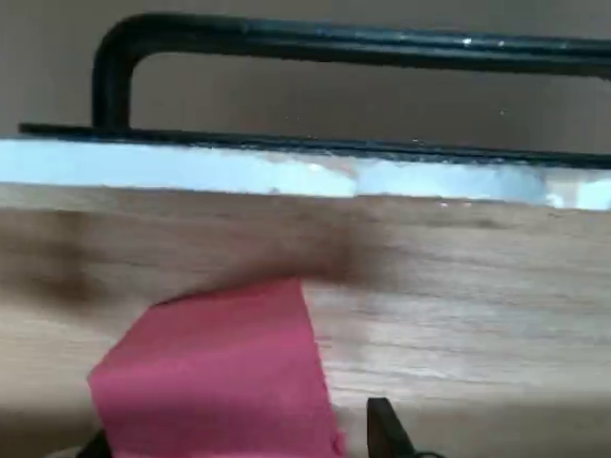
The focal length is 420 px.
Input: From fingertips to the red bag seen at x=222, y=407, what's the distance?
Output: 4.8cm.
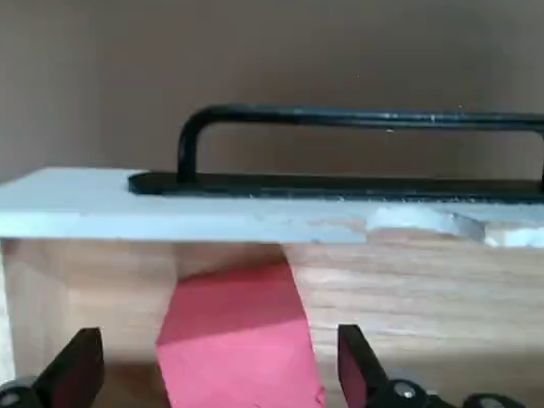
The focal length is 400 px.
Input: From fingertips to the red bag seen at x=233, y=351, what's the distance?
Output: 1.4cm.
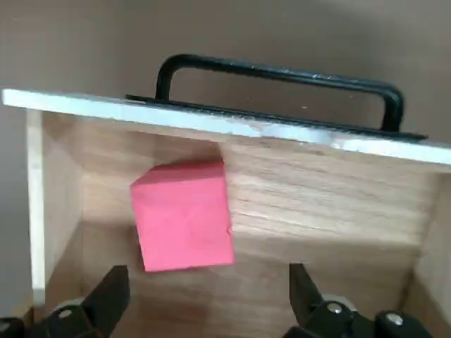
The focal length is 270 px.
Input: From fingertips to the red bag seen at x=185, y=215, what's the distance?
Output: 3.3cm.
